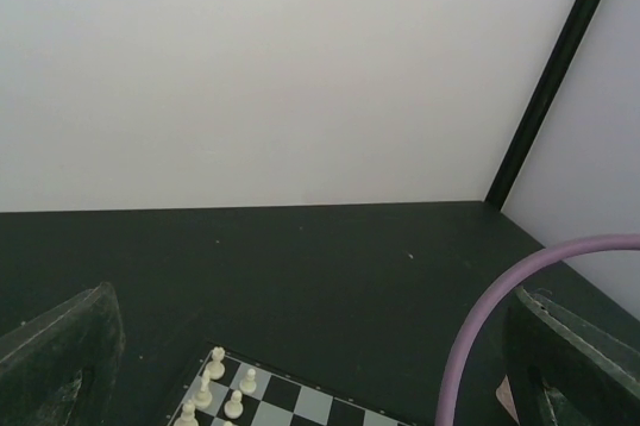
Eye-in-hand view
Give the distance from the end effector fingertips to the board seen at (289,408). I need it in millimeters.
Around 383 millimeters.

